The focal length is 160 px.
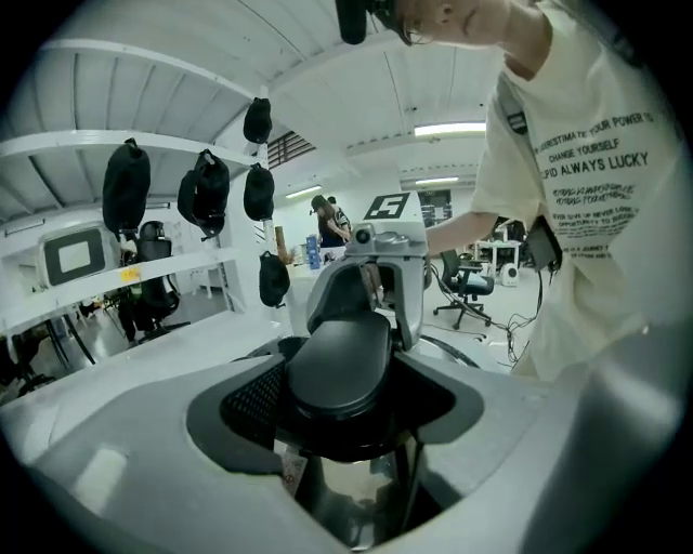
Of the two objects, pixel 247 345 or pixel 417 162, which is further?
pixel 417 162

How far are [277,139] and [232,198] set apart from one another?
4037 mm

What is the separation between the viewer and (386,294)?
0.211 metres

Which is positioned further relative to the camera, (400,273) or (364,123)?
(364,123)

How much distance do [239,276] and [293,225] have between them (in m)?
4.191

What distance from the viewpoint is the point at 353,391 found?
8.0 cm

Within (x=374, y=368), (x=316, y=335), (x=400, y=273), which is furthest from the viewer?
(x=400, y=273)

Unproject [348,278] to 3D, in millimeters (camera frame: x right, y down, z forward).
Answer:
(7, 5, 187)

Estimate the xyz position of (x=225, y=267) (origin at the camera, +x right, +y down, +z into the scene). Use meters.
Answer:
(-0.847, -0.049, 1.051)

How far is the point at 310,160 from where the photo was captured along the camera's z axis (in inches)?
133.82

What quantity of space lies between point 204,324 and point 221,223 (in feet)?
2.435

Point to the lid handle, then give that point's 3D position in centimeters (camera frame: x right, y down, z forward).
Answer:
[337, 363], at (-0.3, 5.6, 9.6)

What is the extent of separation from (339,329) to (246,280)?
117.4 cm

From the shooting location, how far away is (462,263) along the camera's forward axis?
1630 mm

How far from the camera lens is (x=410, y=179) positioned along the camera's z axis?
424.8 centimetres

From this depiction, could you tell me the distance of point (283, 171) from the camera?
3.762 m

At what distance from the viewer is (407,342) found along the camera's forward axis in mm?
101

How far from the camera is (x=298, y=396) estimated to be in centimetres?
8.0
